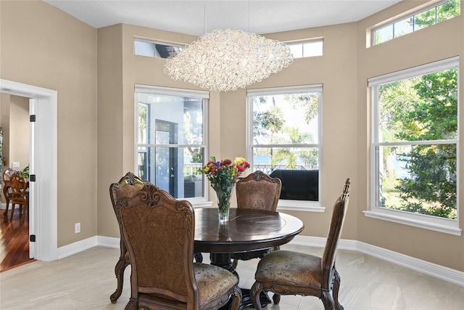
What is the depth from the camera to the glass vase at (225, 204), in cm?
268.6
